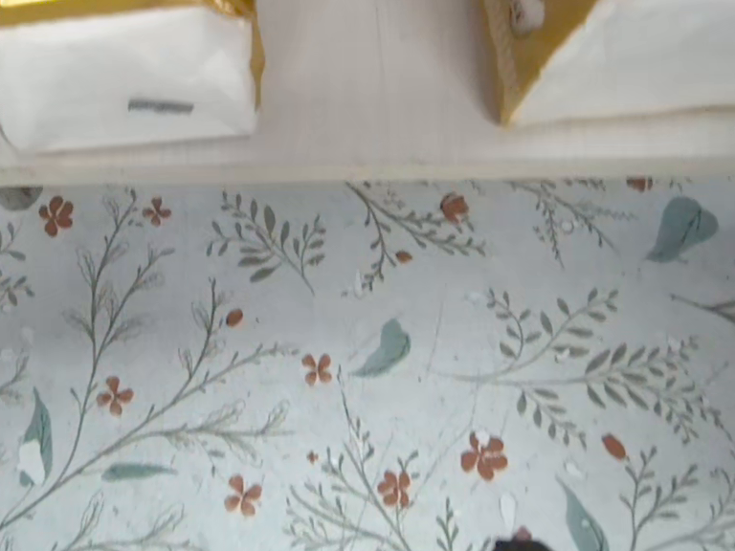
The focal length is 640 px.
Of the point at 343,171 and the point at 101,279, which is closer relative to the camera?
the point at 343,171

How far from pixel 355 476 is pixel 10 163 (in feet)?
0.552

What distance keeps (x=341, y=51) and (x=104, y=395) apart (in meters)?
0.156

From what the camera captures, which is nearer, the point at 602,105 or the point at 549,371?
the point at 602,105

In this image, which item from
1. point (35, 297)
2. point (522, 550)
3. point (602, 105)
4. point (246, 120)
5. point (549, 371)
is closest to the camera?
point (522, 550)

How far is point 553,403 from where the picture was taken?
27.6cm

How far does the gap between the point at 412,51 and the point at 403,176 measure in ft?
0.138

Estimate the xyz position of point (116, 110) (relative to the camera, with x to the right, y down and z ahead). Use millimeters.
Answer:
(-77, -47, 181)

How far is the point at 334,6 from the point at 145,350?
14.6 cm

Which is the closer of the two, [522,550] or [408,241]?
[522,550]

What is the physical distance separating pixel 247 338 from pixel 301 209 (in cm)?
5.7

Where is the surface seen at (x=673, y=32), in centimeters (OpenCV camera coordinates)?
(7.4, -5.8, 18.2)

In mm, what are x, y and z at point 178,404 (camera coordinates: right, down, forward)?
(-77, 49, 252)

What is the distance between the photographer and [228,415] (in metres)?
0.255

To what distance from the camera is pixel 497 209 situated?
29.1 centimetres

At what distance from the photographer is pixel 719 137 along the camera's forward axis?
0.235 metres

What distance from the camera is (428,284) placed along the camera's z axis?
11.00 inches

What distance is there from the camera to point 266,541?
0.812 feet

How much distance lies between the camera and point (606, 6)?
167 millimetres

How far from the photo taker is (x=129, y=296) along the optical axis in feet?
0.847

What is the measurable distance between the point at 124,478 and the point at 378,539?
9.8 cm

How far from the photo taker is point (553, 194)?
29.6 centimetres

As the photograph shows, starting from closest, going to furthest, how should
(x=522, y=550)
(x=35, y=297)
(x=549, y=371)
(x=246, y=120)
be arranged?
(x=522, y=550) < (x=246, y=120) < (x=35, y=297) < (x=549, y=371)
